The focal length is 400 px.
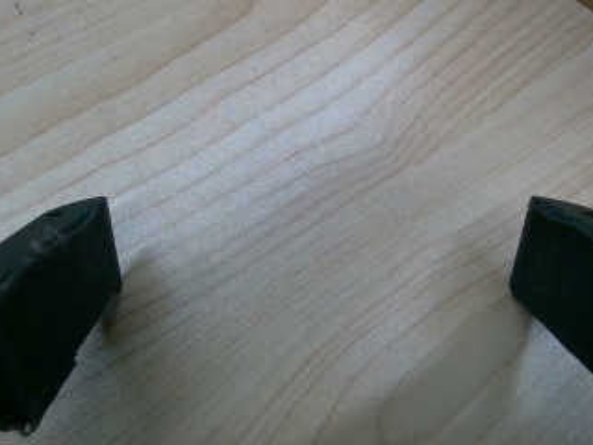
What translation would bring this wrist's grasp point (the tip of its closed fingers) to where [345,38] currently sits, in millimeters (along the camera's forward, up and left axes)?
(16, 52, -13)

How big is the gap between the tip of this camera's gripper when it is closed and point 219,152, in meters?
0.027

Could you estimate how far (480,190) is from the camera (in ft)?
0.347

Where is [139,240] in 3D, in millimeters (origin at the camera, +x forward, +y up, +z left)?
(98, -4, 39)

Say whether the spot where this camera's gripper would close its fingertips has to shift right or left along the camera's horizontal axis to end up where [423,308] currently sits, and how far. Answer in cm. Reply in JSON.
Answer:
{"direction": "right", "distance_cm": 2.7}

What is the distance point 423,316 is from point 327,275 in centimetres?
2.4

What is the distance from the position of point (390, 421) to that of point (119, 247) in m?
0.073

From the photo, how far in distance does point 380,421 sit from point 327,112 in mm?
79

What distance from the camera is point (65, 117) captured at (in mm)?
111

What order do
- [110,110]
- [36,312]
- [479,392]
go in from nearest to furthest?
[36,312], [479,392], [110,110]

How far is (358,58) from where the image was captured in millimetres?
121

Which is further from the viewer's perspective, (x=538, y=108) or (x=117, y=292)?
(x=538, y=108)

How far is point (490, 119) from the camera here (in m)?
0.114

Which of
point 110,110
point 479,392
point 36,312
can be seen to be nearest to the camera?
point 36,312

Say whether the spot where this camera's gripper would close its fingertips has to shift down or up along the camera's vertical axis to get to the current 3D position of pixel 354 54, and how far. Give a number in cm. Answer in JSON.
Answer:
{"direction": "up", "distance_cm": 4.6}

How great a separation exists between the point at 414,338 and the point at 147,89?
9.8cm

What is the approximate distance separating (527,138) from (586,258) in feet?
0.186

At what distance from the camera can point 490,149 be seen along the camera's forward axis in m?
0.111

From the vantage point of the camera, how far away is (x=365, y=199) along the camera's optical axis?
10.4 cm

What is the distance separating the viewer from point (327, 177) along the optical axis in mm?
106

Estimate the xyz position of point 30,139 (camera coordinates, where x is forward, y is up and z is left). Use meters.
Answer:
(0.108, 0.023, 0.073)

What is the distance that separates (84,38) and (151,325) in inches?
3.63

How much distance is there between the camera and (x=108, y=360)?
8.7 centimetres

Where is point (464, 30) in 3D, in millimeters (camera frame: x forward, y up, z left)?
(127, 60, -53)

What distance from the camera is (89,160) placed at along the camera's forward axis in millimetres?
106

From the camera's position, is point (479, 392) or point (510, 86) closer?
point (479, 392)

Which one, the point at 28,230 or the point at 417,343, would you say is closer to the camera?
the point at 28,230
